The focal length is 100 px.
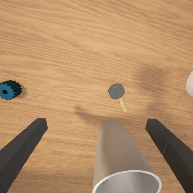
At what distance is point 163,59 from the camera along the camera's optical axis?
0.493 ft

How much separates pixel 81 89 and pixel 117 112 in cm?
7.6

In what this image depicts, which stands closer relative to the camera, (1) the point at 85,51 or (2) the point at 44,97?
(1) the point at 85,51

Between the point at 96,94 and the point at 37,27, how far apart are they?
0.116 meters

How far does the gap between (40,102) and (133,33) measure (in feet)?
0.554

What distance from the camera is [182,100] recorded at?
18.0 cm

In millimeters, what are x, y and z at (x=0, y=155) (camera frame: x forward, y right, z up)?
(67, -62, -38)

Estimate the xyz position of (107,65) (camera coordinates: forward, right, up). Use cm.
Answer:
(14.9, 1.6, 4.4)

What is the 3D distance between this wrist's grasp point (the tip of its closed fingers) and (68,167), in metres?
0.192

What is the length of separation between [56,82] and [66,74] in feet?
0.067

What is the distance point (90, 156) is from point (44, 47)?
8.70 inches

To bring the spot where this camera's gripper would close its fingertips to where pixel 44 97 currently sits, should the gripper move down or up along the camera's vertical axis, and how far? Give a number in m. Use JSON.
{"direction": "up", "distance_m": 0.028}

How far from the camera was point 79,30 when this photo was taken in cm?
13.0

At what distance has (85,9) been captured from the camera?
0.122 metres

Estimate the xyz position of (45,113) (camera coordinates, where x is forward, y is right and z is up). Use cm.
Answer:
(17.5, -8.6, -2.9)

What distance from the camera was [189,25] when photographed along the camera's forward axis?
0.135m

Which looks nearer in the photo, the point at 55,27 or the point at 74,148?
the point at 55,27

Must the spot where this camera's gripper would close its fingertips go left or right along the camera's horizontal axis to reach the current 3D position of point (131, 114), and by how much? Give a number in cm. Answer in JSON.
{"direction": "right", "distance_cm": 6.4}

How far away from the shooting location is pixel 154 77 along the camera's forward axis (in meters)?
0.160

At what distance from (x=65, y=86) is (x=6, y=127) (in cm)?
13.2

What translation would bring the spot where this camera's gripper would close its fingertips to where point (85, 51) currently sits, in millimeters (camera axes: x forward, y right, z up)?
(31, -15, 90)

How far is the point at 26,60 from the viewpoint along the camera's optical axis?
0.141 m

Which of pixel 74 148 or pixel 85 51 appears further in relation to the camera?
pixel 74 148

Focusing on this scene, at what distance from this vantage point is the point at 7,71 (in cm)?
14.5

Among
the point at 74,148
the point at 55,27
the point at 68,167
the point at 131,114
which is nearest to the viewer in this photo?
the point at 55,27

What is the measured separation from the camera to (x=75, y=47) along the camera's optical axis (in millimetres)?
138

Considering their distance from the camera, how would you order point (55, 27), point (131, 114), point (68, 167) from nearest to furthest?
point (55, 27) < point (131, 114) < point (68, 167)
